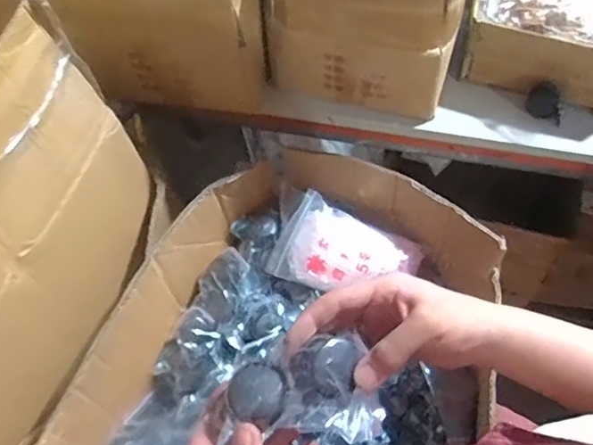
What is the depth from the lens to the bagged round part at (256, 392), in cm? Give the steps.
Opposite edges: (260, 362), (260, 430)
Actual size parallel to the image plane: about 5.1 cm
Apparent size = 430 - 362 = 68 px
Focal length: about 530 px
Distance from the camera = focal length * actual size / apparent size = 530 * 5.1 / 68 = 39.8 cm
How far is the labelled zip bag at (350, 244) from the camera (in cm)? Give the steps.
Opposite edges: (279, 208), (422, 255)
Actual size parallel to the image plane: about 22.3 cm
Apparent size = sqrt((422 - 279)^2 + (255 - 208)^2) = 151 px
Distance from the camera = focal length * actual size / apparent size = 530 * 22.3 / 151 = 78.3 cm
